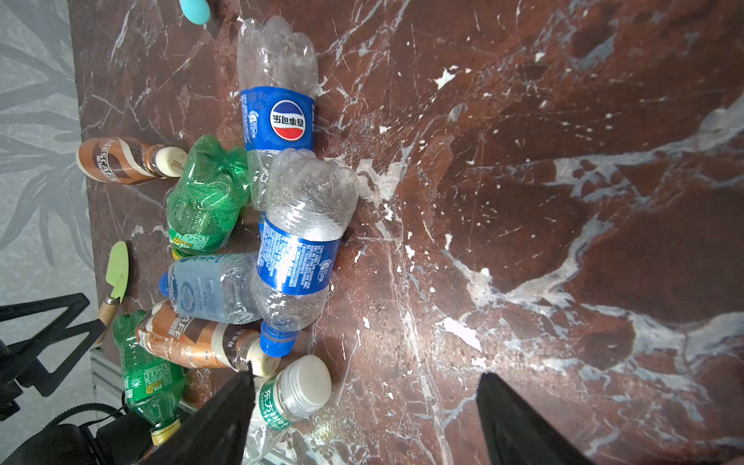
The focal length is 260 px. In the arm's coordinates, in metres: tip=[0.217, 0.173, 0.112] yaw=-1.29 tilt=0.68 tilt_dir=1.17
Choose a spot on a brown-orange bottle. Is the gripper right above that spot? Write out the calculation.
Brown-orange bottle: at (120, 160)
Spot straight below the gripper: (438, 303)
Offset right in the image ≈ -0.370 m
Offset up in the image ≈ 0.122 m
Image right, in the arm's axes = (cos(yaw), sin(yaw)) = (cos(-1.29), sin(-1.29)) = (0.277, -0.961)
Image up, in the arm's axes = (-sin(yaw), cos(yaw)) = (0.961, 0.277)
Move = offset right * image right + offset up * image up = -0.370 * (0.277, -0.961) + 0.122 * (0.961, 0.277) = (0.015, 0.389) m
New position = tip + move = (0.217, 0.173) + (0.015, 0.389) = (0.232, 0.562) m
Distance to move = sqrt(0.015^2 + 0.389^2) = 0.389 m
Lined up (within 0.02 m)? 0.389 >= 0.02, so no
